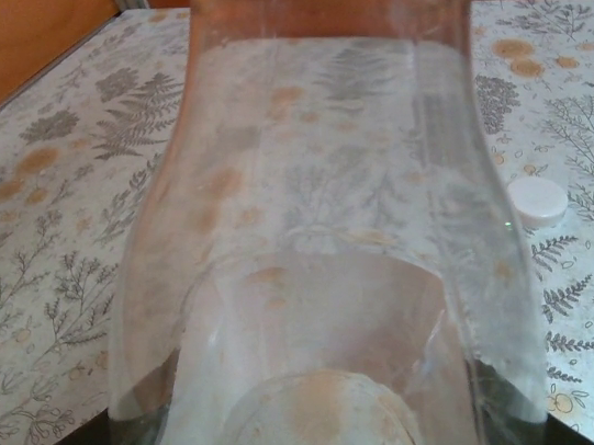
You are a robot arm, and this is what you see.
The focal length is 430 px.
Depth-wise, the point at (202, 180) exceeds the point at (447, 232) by 77 millimeters.
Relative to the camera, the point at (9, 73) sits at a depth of 560 millimeters.
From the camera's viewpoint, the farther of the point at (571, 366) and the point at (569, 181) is the point at (569, 181).
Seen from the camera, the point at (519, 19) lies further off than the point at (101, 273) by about 152 millimeters.
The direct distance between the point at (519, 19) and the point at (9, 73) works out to 633 millimeters.
